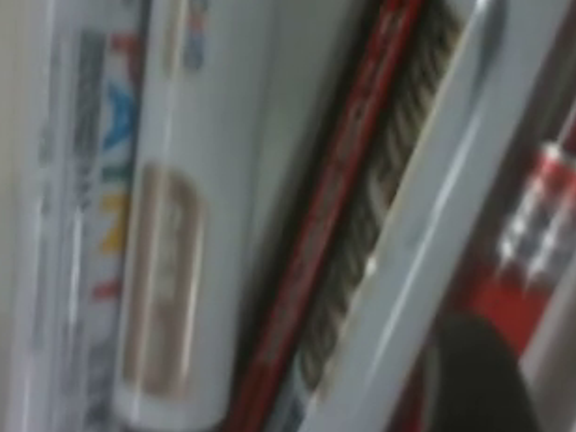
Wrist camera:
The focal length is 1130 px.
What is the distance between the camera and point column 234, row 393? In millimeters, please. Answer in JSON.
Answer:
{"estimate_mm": 176}
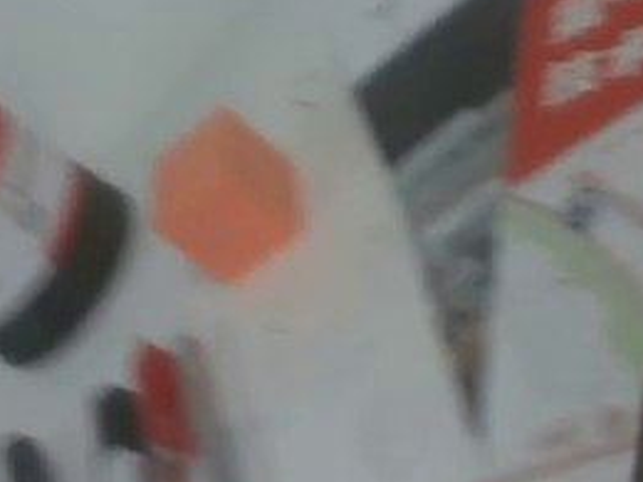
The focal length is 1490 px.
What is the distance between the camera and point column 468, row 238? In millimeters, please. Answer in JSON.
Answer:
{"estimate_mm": 420}
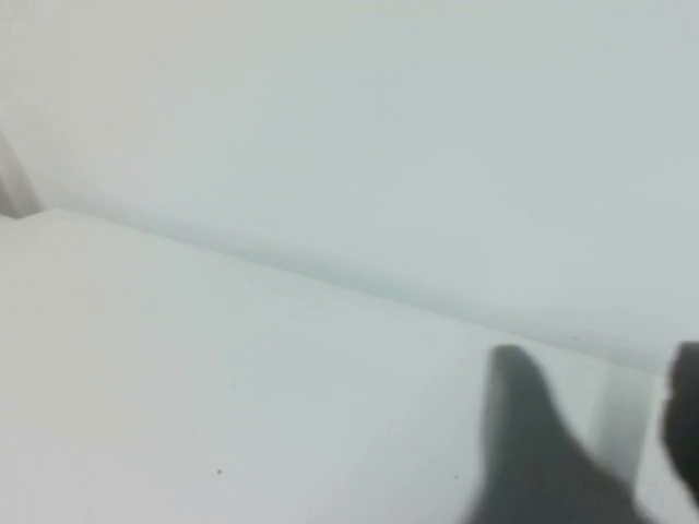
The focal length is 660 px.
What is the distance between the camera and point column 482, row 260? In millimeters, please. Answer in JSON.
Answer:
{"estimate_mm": 498}
